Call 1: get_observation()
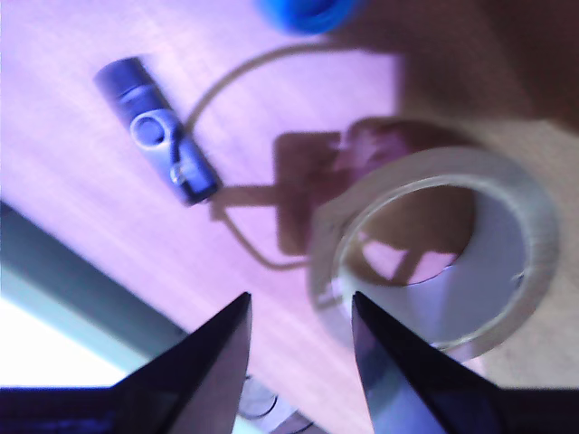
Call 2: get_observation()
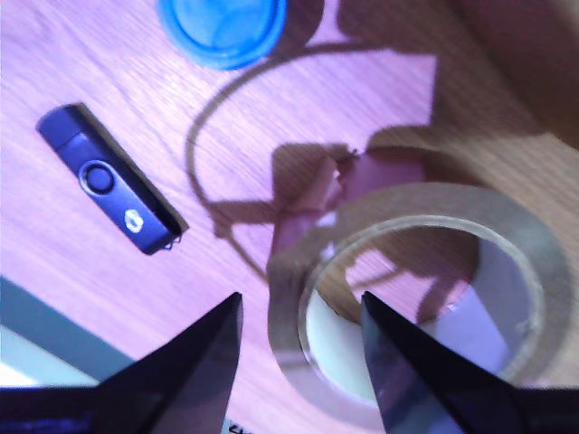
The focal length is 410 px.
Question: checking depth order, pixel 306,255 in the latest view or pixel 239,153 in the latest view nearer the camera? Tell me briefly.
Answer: Pixel 306,255 in the latest view is in front.

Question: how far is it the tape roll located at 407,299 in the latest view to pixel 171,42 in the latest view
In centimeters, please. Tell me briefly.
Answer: Approximately 15.2 cm.

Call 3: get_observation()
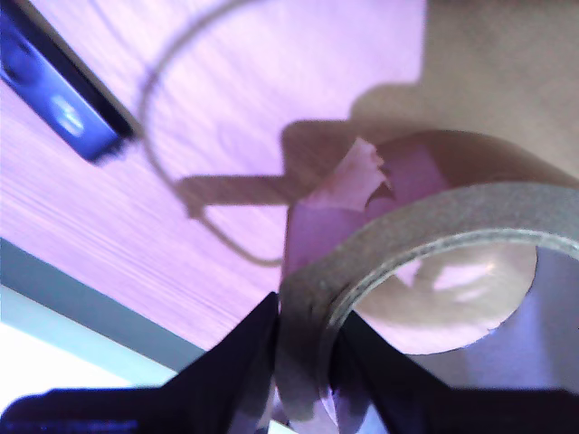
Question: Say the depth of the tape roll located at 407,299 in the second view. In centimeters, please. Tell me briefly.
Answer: 19.7 cm or so.

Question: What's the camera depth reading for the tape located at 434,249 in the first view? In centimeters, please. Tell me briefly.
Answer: I'd estimate 22.1 cm.

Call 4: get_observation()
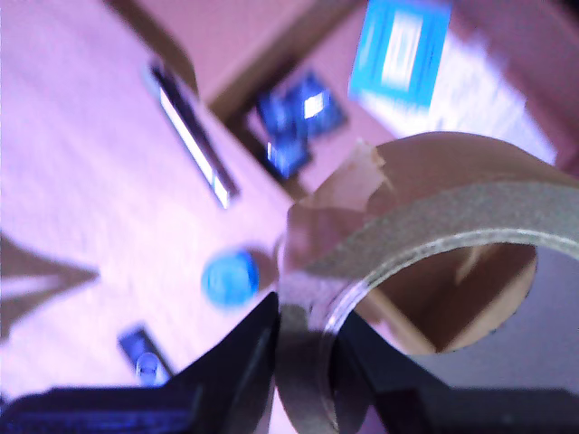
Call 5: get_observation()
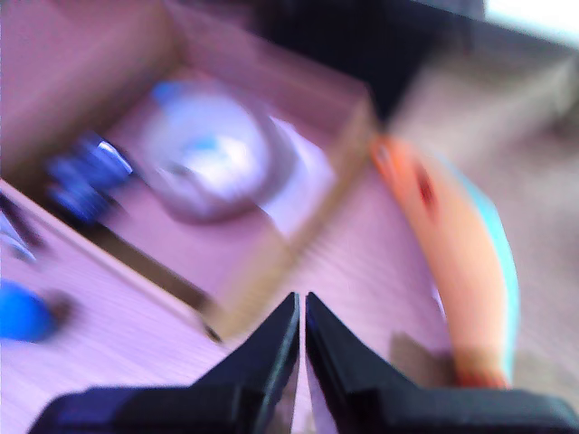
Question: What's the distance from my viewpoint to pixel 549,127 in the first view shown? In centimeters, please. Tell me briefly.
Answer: The camera is 19.6 cm from pixel 549,127 in the first view shown.

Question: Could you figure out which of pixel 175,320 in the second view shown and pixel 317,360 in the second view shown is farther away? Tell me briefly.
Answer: Farther: pixel 175,320 in the second view shown

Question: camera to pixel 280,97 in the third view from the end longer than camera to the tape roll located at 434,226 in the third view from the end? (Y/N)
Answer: Y

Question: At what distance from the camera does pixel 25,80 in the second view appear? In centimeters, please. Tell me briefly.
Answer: Somewhere near 16.6 cm.

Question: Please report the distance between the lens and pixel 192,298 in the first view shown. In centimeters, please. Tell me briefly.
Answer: Close to 23.0 cm.

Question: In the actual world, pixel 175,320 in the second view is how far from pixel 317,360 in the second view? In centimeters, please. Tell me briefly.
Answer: Straight line: 8.7 cm.

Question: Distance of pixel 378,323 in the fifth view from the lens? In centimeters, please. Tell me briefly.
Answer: The depth is 29.0 cm.

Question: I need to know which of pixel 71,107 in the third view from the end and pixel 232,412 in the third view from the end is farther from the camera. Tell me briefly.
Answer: Pixel 71,107 in the third view from the end, by depth.

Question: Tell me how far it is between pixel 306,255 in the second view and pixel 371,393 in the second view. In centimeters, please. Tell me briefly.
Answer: Best guess: 6.8 cm.

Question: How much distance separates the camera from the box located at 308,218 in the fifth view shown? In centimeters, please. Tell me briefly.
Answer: 29.5 cm.

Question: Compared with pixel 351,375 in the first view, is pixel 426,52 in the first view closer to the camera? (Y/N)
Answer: Y

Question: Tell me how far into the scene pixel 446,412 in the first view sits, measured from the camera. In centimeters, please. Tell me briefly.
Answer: That's 6.9 cm.

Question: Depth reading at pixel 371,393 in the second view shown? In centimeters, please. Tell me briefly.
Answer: The camera is 16.2 cm from pixel 371,393 in the second view shown.

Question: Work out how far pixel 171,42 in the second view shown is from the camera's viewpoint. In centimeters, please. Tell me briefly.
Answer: Roughly 15.8 cm from the viewpoint.

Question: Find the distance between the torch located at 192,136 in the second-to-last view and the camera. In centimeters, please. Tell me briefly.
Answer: Roughly 29.7 cm from the viewpoint.

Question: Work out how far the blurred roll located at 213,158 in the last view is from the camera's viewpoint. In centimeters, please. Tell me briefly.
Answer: I'd estimate 30.7 cm.

